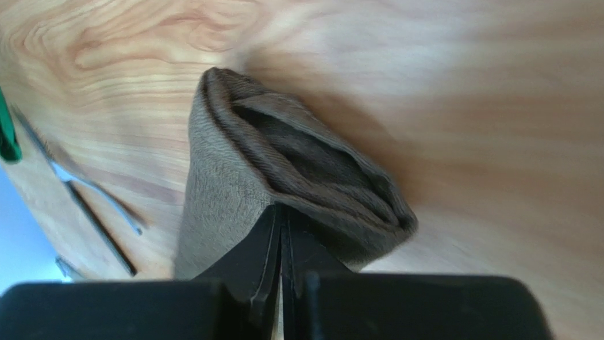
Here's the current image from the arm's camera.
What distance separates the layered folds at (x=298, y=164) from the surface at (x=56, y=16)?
18.7 cm

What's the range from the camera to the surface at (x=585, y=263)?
9.7 cm

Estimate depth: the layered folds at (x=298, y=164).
13.3 cm

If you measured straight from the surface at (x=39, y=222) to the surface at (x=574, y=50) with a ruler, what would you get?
83.2 cm

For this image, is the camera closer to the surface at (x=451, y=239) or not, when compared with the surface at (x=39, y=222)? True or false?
True

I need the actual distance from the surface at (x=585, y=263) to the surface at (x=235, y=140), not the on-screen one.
10.9 cm

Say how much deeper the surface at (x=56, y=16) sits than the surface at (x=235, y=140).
7.6 cm

